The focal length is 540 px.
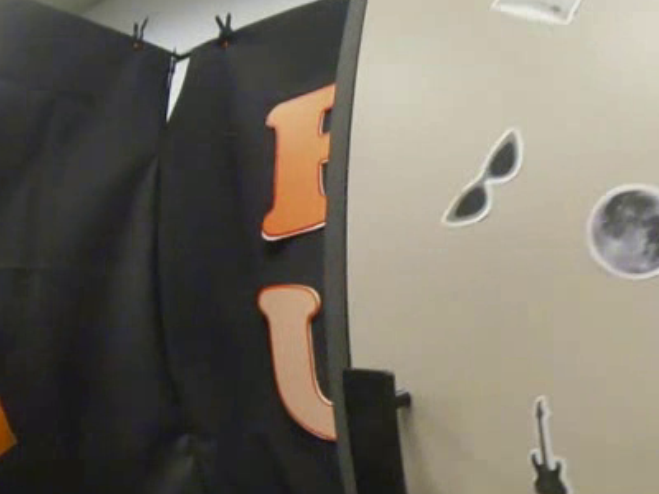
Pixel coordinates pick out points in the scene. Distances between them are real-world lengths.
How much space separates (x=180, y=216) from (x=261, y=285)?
231mm

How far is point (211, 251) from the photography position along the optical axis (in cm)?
87.8

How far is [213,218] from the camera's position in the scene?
2.946 ft

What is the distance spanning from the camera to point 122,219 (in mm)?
967

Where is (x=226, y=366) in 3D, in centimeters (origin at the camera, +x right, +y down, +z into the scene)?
(-17.3, 20.2, 80.9)

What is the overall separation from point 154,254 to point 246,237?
0.199m

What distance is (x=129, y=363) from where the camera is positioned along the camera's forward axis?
874 millimetres

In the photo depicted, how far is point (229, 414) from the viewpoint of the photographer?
791 millimetres

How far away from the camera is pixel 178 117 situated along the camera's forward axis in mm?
1010

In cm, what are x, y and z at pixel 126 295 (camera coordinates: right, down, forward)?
(-38.1, 8.8, 91.1)

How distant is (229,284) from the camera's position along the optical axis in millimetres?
846

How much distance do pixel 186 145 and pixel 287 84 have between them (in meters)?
0.225

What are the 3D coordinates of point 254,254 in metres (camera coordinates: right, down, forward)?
(-0.123, 0.012, 0.848)

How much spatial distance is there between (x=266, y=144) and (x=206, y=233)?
19.5 cm

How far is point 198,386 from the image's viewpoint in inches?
32.19

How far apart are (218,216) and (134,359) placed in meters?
0.311

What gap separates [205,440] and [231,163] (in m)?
0.515

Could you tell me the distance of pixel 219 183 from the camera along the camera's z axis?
919 millimetres
